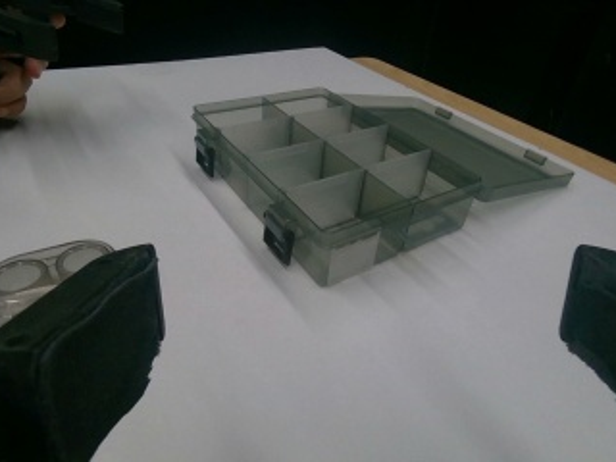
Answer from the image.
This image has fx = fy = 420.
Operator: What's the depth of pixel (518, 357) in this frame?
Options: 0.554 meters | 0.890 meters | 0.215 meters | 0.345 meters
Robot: 0.215 meters
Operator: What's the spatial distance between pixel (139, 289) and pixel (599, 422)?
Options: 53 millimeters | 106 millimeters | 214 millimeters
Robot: 214 millimeters
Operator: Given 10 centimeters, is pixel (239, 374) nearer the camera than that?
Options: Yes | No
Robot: No
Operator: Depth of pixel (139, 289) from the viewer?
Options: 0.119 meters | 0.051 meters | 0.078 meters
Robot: 0.078 meters
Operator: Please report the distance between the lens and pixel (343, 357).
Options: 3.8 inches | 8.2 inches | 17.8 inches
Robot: 8.2 inches
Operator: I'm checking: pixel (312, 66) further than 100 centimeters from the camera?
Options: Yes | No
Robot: No
